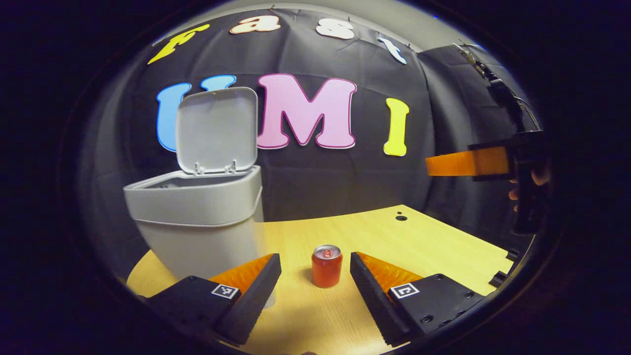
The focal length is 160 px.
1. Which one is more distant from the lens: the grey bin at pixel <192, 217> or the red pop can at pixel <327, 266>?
The red pop can.
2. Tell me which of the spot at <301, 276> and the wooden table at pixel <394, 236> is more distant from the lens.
The wooden table at pixel <394, 236>.
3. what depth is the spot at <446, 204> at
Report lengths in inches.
26 in.
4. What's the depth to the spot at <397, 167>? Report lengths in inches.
26 in.
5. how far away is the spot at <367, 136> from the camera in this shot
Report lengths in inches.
23 in.
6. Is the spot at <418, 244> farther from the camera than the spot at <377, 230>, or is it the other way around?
The spot at <377, 230>.
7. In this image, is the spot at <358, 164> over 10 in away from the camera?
Yes.
